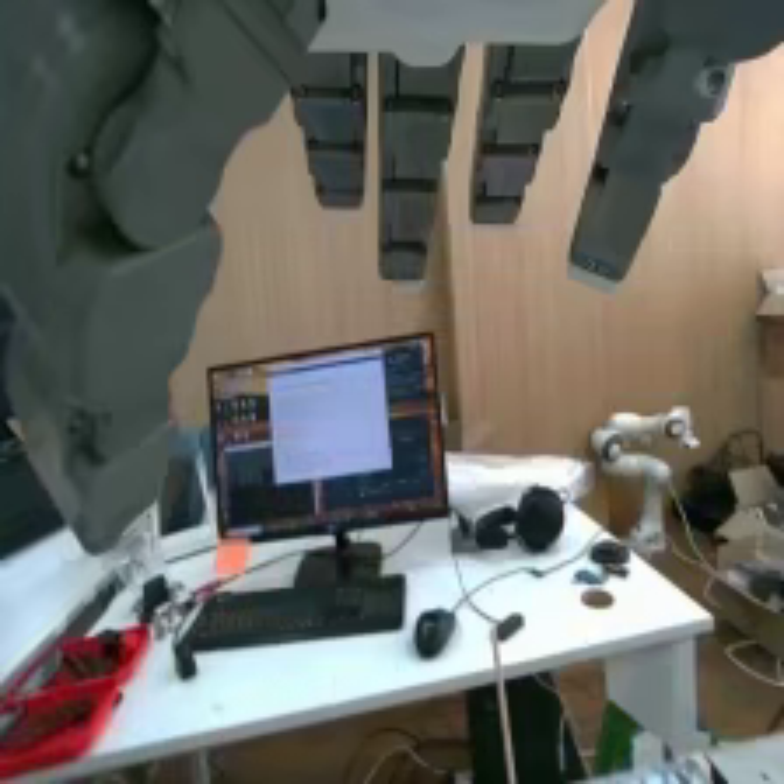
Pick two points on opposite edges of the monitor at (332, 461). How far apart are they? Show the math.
Real size ~ 54.0 cm
Endpoints: (214, 472), (444, 452)
Size in pixels = sqrt((444 - 214)**2 + (472 - 452)**2) = 231 px
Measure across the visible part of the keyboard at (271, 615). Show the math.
Real size ~ 42.8 cm
Endpoints: (195, 624), (404, 602)
Size in pixels = sqrt((404 - 195)**2 + (624 - 602)**2) = 210 px
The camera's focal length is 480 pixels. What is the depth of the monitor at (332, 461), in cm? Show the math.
Distance from the camera = focal length * real size / size in pixels = 480 * 54.0 / 231 = 112.2 cm
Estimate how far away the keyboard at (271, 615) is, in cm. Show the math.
Distance from the camera = focal length * real size / size in pixels = 480 * 42.8 / 210 = 97.8 cm
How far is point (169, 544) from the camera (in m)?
1.418
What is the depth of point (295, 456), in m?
1.115
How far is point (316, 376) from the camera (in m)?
1.119
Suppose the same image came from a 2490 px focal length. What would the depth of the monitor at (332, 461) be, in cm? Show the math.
Distance from the camera = focal length * real size / size in pixels = 2490 * 54.0 / 231 = 582.1 cm
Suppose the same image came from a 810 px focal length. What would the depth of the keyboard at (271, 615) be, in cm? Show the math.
Distance from the camera = focal length * real size / size in pixels = 810 * 42.8 / 210 = 165.1 cm
